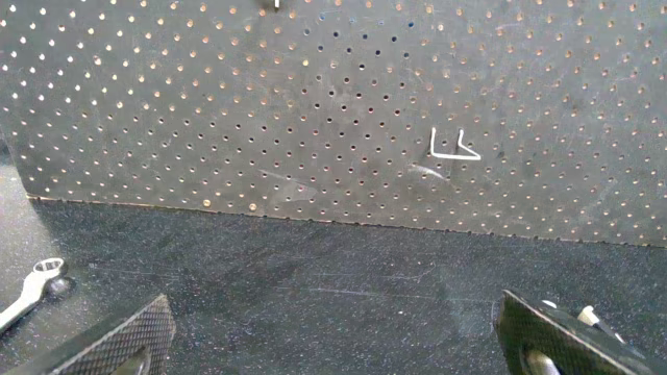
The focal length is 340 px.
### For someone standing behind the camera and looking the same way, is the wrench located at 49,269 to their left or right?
Left

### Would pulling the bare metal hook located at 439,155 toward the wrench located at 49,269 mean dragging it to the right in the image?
No

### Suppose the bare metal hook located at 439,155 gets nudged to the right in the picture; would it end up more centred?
No

